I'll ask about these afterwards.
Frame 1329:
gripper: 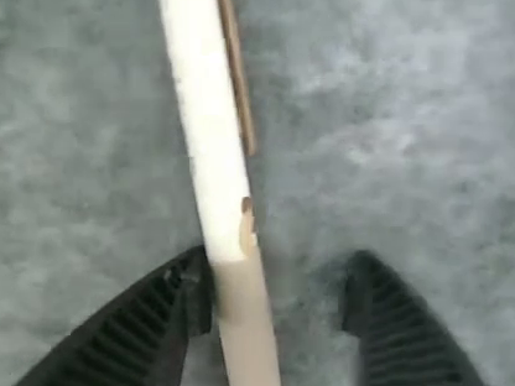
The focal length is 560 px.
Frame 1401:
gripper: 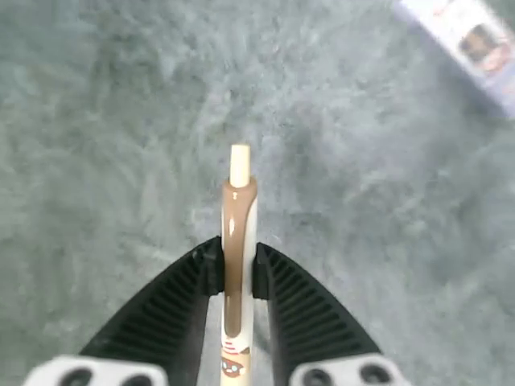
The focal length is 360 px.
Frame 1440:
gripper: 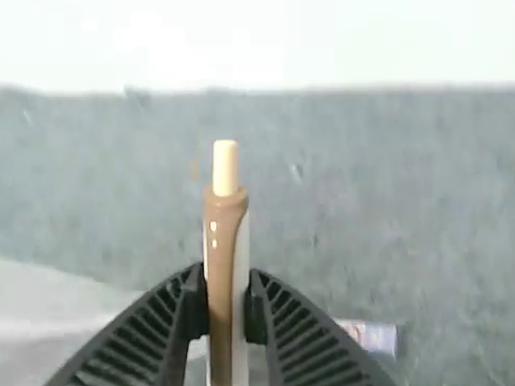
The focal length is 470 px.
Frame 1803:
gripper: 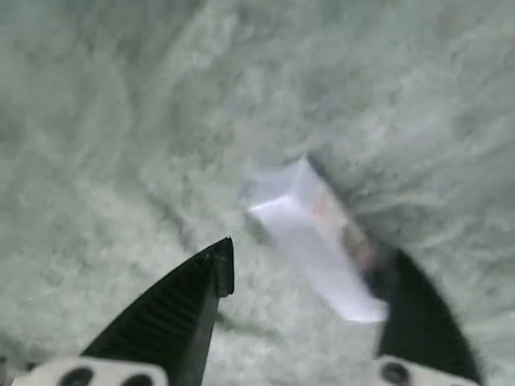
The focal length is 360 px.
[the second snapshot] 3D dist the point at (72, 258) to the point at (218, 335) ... 0.075 m
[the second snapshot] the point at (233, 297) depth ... 0.127 m
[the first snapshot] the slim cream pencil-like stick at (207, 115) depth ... 0.106 m
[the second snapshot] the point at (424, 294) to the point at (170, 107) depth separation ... 0.030 m
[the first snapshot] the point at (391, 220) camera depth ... 0.120 m
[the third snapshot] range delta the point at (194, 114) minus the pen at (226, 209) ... 0.444 m
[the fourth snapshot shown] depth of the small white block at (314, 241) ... 0.120 m
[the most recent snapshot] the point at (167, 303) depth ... 0.098 m
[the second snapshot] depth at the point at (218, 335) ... 0.174 m
